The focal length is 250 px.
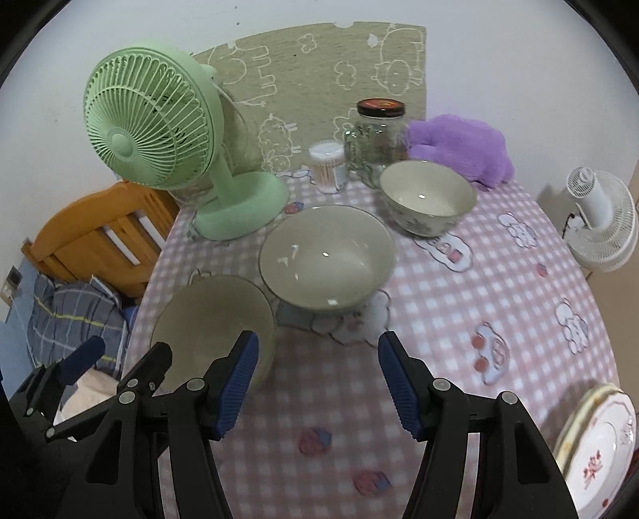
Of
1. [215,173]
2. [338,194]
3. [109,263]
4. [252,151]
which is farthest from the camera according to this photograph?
[109,263]

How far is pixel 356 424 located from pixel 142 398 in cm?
17.8

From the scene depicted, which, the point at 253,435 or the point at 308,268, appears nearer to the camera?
the point at 253,435

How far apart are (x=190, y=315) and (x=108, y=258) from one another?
2.151ft

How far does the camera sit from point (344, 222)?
252mm

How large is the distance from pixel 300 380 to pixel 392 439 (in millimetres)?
103

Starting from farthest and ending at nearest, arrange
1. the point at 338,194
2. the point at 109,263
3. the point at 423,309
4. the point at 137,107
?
the point at 109,263 > the point at 338,194 > the point at 423,309 > the point at 137,107

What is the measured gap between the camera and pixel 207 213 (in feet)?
1.211

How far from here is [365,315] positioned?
250 millimetres

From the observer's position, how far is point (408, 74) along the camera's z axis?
0.291 meters

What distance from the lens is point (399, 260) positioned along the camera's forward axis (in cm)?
28.3

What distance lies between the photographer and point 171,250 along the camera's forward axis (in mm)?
360

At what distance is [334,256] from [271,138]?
0.278 meters

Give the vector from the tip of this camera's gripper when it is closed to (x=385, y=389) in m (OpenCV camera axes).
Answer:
(0.061, 0.069, 0.072)

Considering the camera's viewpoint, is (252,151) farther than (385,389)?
Yes

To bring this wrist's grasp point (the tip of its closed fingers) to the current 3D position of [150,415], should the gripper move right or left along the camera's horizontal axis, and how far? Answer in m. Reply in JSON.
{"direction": "left", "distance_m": 0.058}

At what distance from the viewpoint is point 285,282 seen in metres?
0.237

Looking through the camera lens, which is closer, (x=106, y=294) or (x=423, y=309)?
(x=423, y=309)

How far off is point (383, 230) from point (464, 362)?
6.07 inches

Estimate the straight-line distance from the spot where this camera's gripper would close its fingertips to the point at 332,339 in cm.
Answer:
11.5

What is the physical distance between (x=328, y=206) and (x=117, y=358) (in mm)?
771

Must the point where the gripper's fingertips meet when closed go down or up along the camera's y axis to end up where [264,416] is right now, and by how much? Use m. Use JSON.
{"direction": "down", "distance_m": 0.098}

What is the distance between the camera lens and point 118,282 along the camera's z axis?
2.184ft

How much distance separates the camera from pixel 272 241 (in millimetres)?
241

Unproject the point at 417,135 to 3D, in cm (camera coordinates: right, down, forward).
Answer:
(17.0, -23.6, 34.7)

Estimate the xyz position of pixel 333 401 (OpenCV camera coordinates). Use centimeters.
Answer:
(1.4, 11.6, 20.2)

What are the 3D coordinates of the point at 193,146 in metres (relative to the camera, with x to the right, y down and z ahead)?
(-0.127, -0.130, 0.203)
